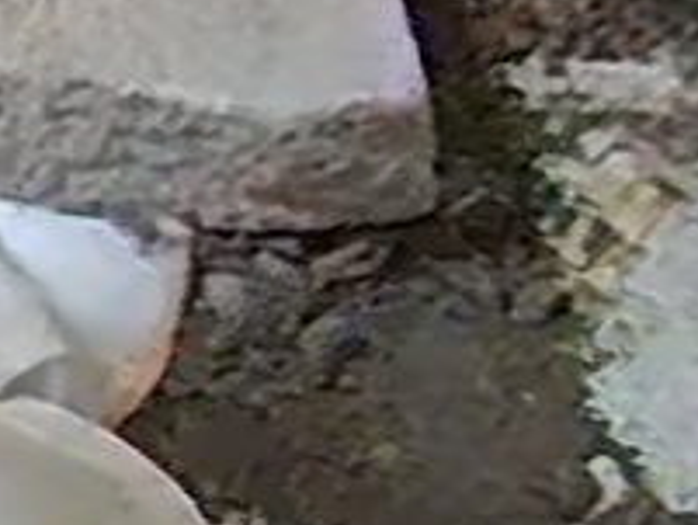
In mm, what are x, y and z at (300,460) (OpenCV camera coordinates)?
(-18, 73, 758)

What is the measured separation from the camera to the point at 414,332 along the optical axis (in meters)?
0.796

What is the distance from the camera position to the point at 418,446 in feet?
2.514

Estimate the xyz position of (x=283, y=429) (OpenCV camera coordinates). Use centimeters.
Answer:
(-2.5, 6.3, 76.6)

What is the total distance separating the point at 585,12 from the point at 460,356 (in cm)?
20.4

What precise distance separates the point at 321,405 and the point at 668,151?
0.210m

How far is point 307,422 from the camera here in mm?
768

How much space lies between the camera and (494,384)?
0.789 m

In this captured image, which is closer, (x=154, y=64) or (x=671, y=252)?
(x=154, y=64)

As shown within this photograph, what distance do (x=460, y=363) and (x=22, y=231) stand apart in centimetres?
17.7

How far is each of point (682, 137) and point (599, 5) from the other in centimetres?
7.6

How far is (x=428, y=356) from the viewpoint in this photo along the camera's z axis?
79.1cm

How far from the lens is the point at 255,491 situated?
749 millimetres

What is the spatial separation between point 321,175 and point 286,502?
122 mm

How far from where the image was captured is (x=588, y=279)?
82.6 cm

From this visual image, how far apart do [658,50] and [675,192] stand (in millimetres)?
86

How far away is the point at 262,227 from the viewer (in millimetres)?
798

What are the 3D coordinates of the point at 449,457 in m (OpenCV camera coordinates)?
(0.037, 0.072, 0.765)

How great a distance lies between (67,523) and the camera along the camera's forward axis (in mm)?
657
